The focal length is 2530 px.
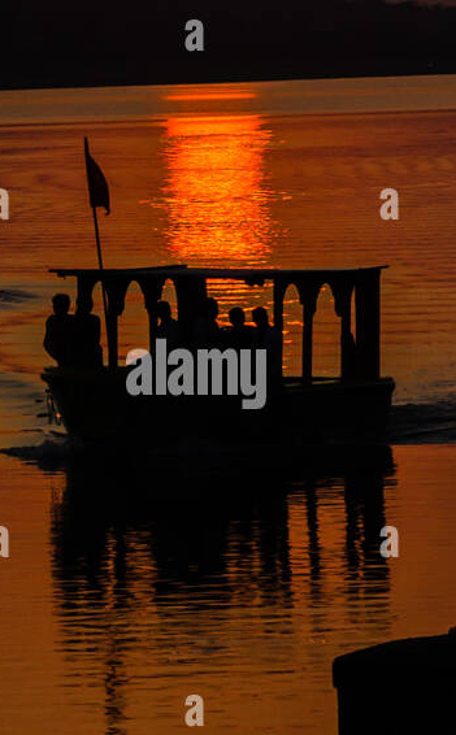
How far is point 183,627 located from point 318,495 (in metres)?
9.90

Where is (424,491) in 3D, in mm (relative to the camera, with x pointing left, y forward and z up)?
(-2787, 35909, -1763)

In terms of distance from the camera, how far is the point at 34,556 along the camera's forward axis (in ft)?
102

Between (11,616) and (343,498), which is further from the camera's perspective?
(343,498)

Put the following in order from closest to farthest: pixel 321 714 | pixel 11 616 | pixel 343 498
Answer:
pixel 321 714 → pixel 11 616 → pixel 343 498

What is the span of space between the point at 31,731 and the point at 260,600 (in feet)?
23.0

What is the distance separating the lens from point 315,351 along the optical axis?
204 ft

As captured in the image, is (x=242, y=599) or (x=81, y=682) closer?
(x=81, y=682)

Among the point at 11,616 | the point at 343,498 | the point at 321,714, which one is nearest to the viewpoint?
the point at 321,714

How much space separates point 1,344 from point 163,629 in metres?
35.7

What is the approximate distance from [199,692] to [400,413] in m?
24.5

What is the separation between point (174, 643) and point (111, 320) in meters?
14.8

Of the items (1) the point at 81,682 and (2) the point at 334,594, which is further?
(2) the point at 334,594

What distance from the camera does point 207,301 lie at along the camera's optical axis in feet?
119

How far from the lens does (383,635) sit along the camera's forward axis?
83.1 ft

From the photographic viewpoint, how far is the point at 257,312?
3761cm

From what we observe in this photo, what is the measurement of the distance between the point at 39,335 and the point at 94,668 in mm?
40202

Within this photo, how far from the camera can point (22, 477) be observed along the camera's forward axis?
38433 mm

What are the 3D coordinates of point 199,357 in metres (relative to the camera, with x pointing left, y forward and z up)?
(0.41, 36.05, 0.14)

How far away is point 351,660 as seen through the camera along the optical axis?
1717 centimetres

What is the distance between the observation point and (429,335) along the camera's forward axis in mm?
63705

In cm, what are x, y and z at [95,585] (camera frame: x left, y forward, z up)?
(152, 2899, -250)

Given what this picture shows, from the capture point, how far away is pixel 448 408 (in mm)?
47583
